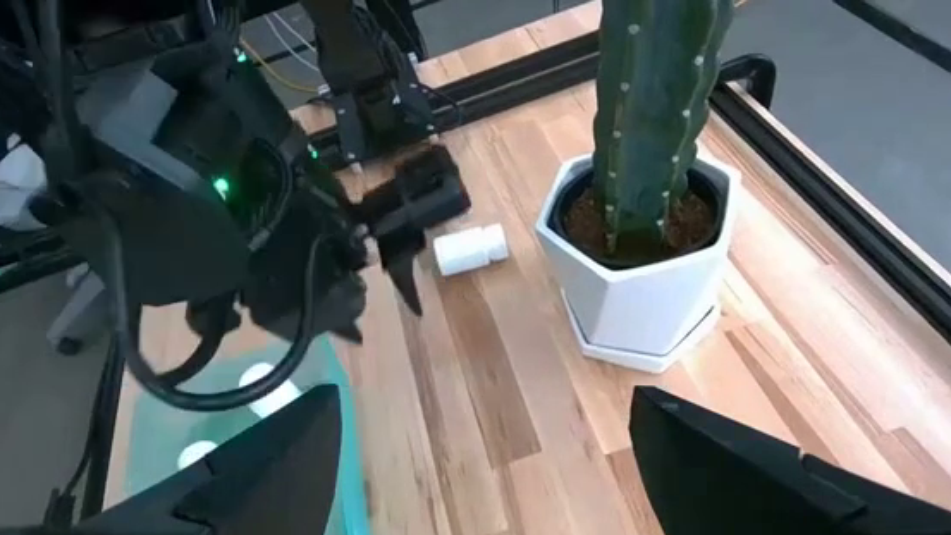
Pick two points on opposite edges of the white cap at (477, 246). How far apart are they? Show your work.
Real size ~ 6.8 cm
Opposite edges: (438, 257), (504, 240)
Size in the image = sqrt((504 - 438)**2 + (257 - 240)**2) = 68 px
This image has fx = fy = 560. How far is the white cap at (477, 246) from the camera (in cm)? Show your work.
Depth = focal length * real size / size in the image = 560 * 6.8 / 68 = 56.0 cm
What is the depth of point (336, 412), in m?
0.10
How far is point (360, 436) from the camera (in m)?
0.50
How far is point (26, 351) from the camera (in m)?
1.99
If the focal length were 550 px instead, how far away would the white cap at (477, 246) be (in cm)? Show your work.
Depth = focal length * real size / size in the image = 550 * 6.8 / 68 = 55.0 cm
